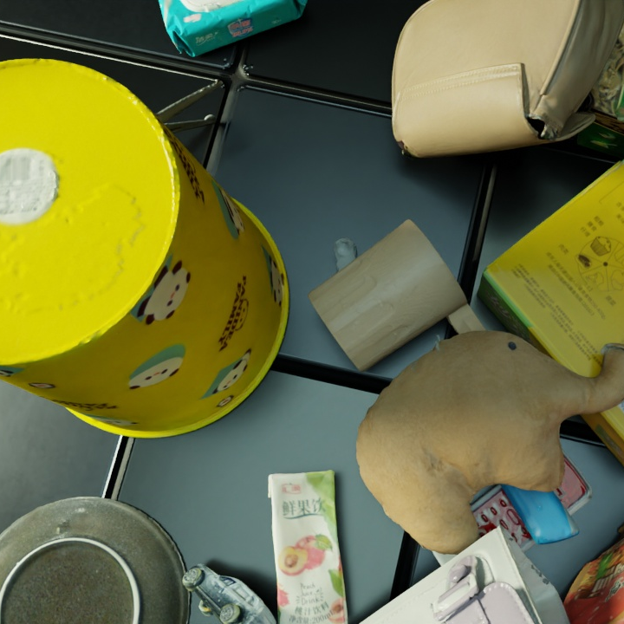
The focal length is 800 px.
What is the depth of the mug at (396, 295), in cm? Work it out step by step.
Edges: (341, 349), (451, 271)
Actual size ~ 11.0 cm
Size in the image = sqrt((451 - 341)**2 + (349 - 271)**2) = 135 px
Depth = focal length * actual size / size in the image = 800 * 11.0 / 135 = 65.2 cm
